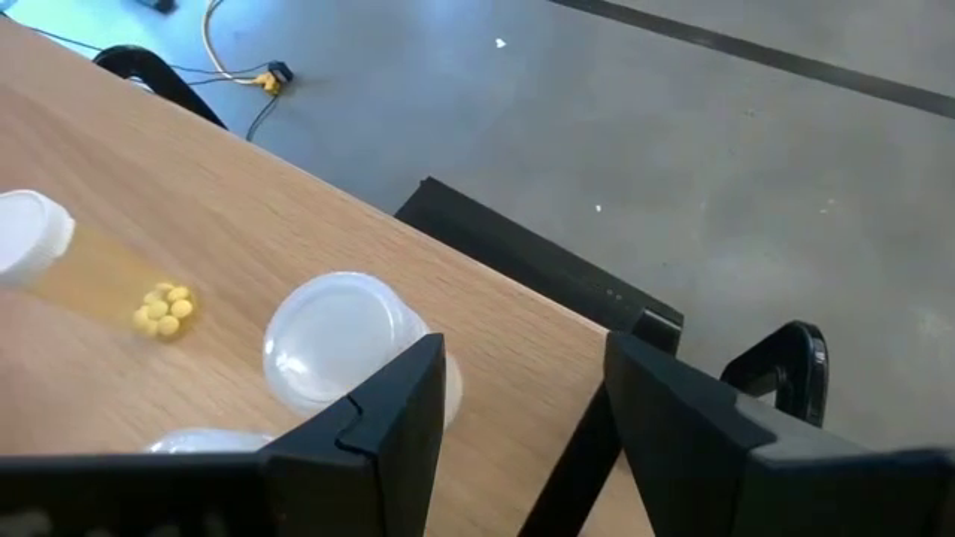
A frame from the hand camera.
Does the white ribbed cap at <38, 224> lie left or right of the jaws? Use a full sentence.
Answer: To reach the white ribbed cap at <38, 224>, the hand has to go left.
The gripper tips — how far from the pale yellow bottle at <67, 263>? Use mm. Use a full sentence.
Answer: Measured at the fingertips, my distance to the pale yellow bottle at <67, 263> is 125mm.
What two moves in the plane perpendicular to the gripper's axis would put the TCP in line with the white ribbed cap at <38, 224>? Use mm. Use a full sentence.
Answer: In the gripper's own frame, pointing the fingers straight at the white ribbed cap at <38, 224> calls for a shift of 125mm left and 23mm up.
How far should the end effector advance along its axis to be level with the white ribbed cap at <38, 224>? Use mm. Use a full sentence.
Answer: Along the gripper's pointing direction, the white ribbed cap at <38, 224> lies ahead of the fingertips by 22mm.
